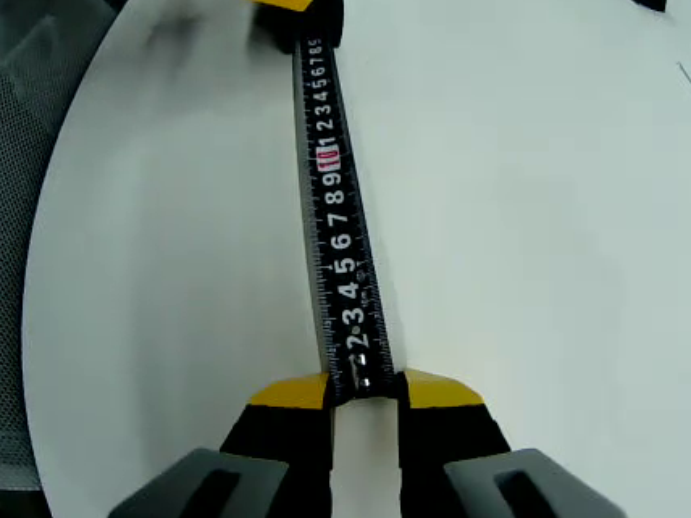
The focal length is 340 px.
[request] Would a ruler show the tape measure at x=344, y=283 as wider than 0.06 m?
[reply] nope
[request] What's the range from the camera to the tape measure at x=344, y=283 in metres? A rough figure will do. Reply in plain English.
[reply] 0.13 m from the camera.
